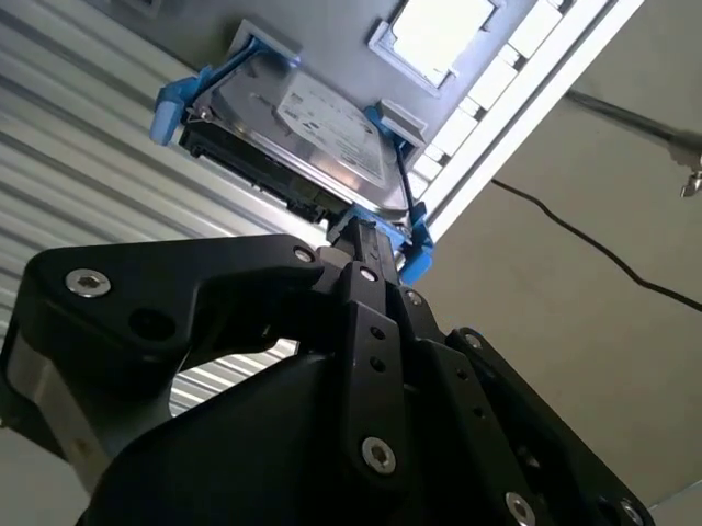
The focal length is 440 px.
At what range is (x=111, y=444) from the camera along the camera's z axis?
62 millimetres

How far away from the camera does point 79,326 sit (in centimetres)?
6.5

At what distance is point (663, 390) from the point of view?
1813 mm

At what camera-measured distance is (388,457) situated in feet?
0.217

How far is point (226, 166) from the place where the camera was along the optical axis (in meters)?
0.164

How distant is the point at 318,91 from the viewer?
258 mm

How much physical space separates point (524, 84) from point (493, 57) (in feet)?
0.098

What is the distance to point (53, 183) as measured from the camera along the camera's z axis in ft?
1.095

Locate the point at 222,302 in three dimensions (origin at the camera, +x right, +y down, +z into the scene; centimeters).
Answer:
(-2.8, 0.9, 9.4)

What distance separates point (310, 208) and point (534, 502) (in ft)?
0.428

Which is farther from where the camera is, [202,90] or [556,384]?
[556,384]

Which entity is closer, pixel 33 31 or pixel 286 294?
pixel 286 294

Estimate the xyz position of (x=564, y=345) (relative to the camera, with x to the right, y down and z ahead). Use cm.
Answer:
(80.8, 32.0, 162.1)

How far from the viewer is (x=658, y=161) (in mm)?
1199

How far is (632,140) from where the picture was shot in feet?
3.798

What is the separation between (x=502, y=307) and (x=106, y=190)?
1366mm

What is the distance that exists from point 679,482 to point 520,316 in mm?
1678

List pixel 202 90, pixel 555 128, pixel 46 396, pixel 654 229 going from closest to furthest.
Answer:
pixel 46 396
pixel 202 90
pixel 555 128
pixel 654 229

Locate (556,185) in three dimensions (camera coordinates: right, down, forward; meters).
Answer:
(0.586, -0.211, 1.220)

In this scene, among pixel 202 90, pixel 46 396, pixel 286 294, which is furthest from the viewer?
pixel 202 90

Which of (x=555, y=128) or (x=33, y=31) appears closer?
(x=33, y=31)

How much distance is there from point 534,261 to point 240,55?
132.7cm

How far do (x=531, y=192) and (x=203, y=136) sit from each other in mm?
1224
